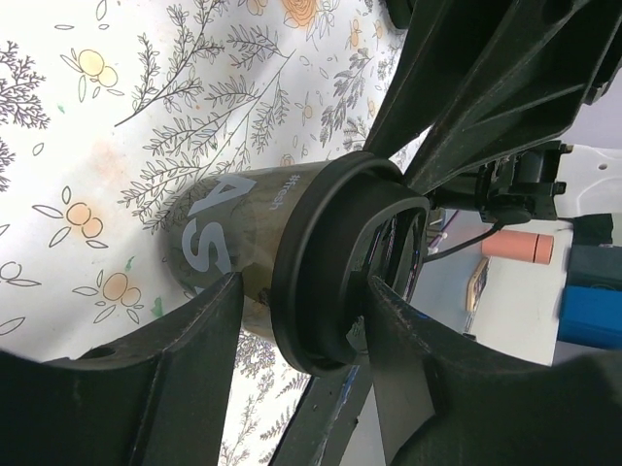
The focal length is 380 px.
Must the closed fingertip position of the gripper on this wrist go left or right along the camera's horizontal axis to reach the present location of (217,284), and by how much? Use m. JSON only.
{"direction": "left", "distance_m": 0.027}

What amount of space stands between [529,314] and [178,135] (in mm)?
2549

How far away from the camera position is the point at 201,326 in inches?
3.56

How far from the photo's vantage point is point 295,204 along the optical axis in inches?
5.17

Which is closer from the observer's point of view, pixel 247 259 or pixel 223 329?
pixel 223 329

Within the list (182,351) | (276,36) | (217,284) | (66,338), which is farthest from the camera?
(276,36)

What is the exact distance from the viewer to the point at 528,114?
166 mm

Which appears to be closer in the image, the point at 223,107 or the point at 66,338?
the point at 66,338

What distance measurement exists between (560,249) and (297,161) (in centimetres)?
272.0

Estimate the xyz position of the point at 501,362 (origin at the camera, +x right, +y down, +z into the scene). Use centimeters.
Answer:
(3.4, 2.2, 6.6)

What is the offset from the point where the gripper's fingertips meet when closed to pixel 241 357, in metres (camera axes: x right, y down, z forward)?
(-0.039, 0.061, 0.100)

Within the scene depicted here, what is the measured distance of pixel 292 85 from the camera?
0.25 metres

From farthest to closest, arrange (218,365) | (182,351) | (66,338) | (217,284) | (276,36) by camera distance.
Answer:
(276,36)
(66,338)
(217,284)
(218,365)
(182,351)

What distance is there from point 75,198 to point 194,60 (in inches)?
3.54

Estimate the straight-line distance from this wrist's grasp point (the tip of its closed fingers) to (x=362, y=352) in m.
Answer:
0.04

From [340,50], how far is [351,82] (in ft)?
0.09

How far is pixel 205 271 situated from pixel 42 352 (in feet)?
0.23

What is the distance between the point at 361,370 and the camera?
15.96 inches

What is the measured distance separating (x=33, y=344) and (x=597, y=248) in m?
3.02

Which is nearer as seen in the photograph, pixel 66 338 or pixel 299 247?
pixel 299 247

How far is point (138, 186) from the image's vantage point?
0.575 feet

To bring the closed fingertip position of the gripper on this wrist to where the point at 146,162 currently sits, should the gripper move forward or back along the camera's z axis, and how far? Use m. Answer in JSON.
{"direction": "forward", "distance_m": 0.027}

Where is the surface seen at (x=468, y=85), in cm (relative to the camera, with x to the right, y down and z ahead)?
(6.1, -5.5, 13.9)

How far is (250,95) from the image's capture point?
0.22 m

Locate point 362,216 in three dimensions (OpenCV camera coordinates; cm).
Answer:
(1.9, -0.6, 12.5)

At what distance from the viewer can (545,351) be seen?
2114 mm

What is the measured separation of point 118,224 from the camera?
170 mm
